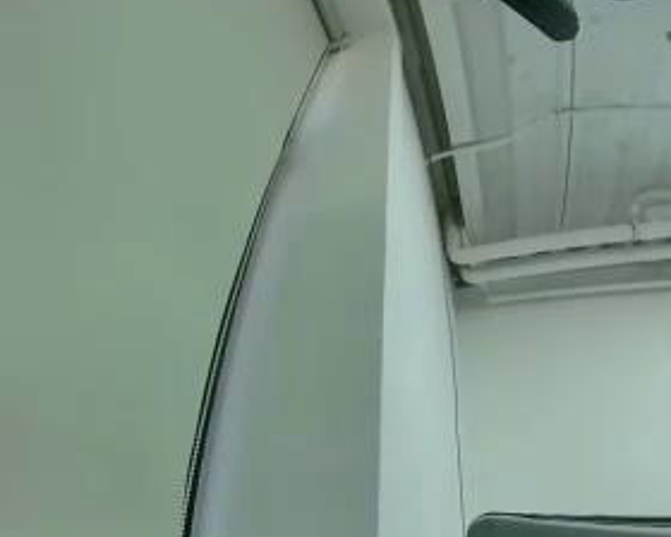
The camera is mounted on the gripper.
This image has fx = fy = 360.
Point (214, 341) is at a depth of 44 cm.
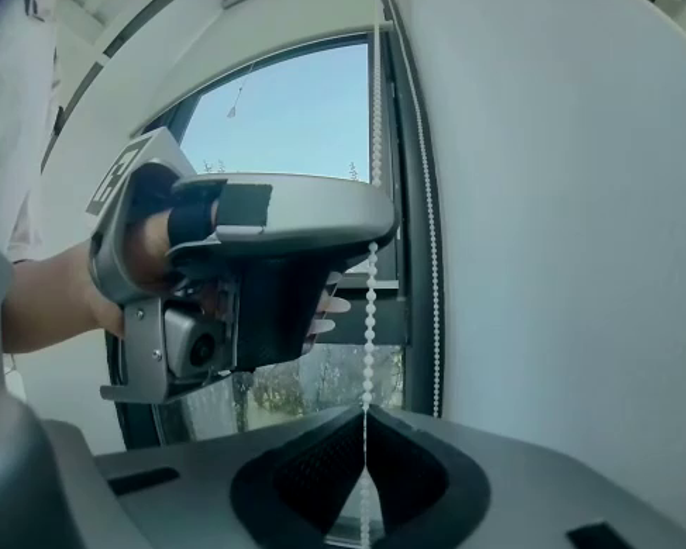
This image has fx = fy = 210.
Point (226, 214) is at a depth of 10 cm.
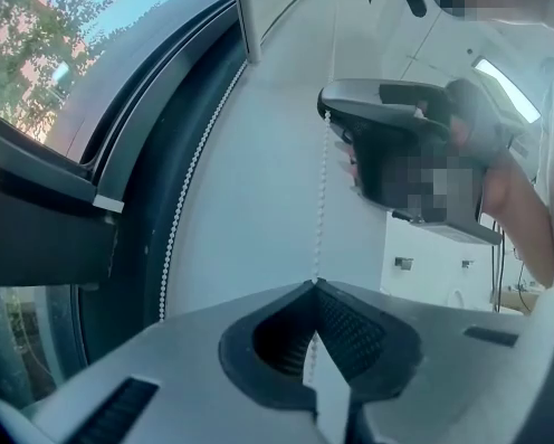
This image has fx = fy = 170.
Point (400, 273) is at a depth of 147 cm.
